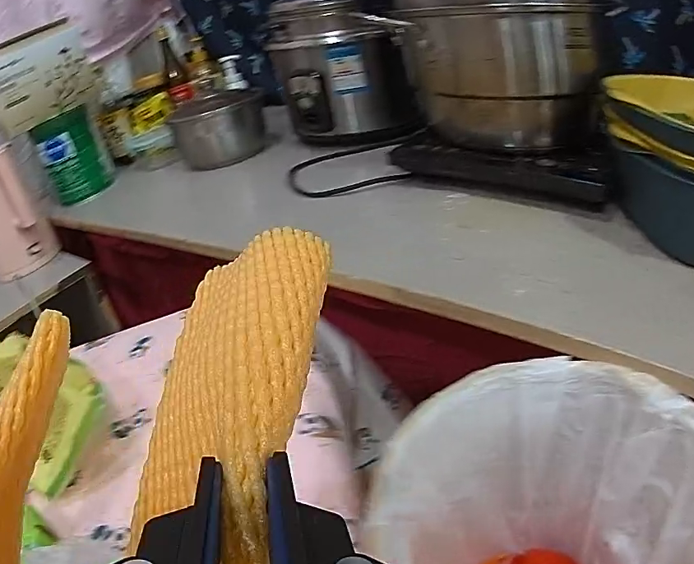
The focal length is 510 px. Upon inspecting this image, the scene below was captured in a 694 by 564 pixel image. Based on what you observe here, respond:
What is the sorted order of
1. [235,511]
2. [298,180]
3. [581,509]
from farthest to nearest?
[298,180] > [581,509] > [235,511]

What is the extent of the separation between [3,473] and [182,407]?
0.073 m

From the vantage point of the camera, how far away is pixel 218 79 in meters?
1.131

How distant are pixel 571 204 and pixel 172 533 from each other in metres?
0.561

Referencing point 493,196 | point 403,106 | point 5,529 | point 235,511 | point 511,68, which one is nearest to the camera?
point 235,511

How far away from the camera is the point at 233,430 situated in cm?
12.2

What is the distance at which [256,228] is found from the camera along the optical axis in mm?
610

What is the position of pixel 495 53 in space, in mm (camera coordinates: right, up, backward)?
(169, 247, -500)

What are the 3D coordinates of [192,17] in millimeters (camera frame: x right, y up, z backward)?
(-380, 733, -1212)

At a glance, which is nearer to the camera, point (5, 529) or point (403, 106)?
point (5, 529)

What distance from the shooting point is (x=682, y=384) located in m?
0.305

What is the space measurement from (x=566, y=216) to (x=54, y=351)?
19.96 inches

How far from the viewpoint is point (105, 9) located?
3.378 ft

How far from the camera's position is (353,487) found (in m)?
0.311

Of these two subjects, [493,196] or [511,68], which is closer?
[511,68]

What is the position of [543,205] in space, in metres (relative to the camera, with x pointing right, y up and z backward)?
(0.225, 0.090, -0.547)

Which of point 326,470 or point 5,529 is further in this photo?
point 326,470

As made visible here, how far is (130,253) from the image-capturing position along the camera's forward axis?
2.951 ft

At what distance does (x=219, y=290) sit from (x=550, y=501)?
14.89 inches

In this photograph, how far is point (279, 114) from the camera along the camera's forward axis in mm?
1163

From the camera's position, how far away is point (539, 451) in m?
0.383

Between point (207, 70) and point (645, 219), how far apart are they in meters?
0.997

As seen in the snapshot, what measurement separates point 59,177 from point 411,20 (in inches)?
28.84
